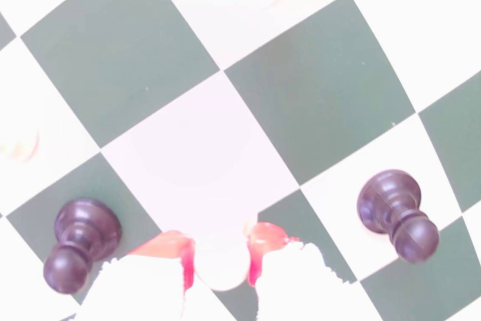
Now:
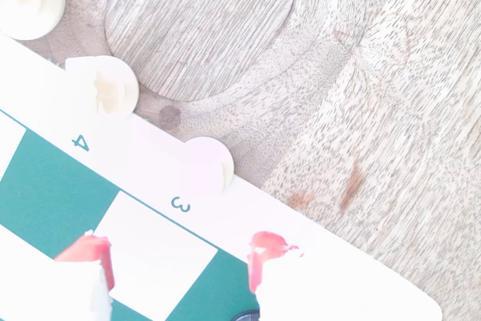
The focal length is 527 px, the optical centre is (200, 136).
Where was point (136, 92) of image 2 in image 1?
out of view
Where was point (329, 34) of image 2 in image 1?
out of view
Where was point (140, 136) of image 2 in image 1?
out of view
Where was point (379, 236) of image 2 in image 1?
out of view
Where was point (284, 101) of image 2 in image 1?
out of view
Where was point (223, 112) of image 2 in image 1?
out of view
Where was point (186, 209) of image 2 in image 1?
out of view
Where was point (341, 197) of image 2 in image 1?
out of view
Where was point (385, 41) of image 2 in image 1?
out of view
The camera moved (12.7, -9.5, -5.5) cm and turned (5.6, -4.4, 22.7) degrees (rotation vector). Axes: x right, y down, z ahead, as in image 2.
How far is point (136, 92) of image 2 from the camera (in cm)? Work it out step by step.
In image 1: out of view, so can't triangulate
Estimated depth ~ 15.9 cm
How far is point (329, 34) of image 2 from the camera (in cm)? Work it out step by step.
In image 1: out of view, so can't triangulate
Estimated depth ~ 15.6 cm
